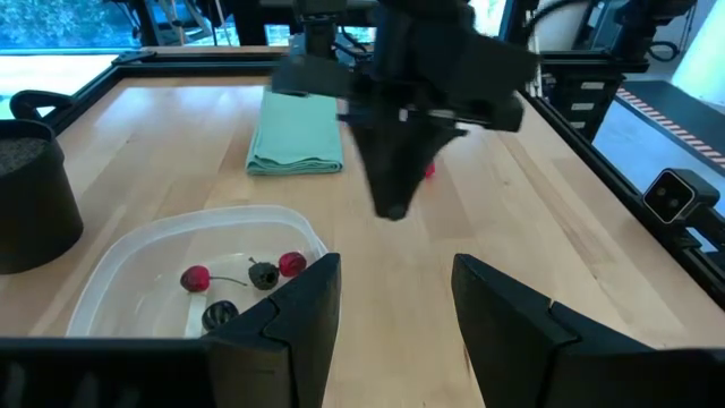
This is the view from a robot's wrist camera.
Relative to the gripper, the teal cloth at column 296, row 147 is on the left.
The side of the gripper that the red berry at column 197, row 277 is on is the left.
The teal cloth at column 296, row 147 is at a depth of 45.5 cm.
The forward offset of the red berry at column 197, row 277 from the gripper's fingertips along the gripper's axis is 16.8 cm.
